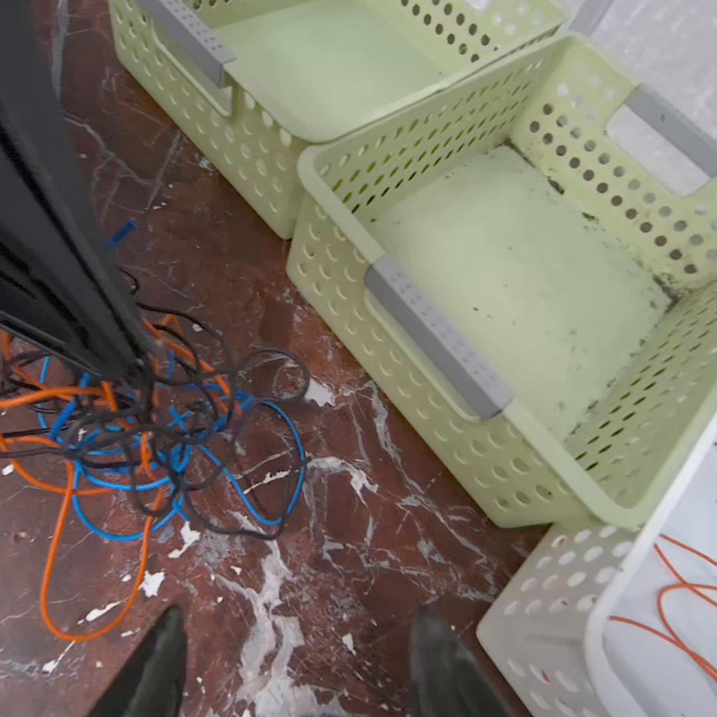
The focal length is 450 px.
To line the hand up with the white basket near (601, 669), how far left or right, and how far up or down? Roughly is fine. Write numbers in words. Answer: right ten centimetres, down six centimetres
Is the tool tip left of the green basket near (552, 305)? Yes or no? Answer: yes
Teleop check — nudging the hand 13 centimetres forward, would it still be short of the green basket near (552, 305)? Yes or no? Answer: yes
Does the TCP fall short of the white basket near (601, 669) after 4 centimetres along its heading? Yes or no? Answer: no
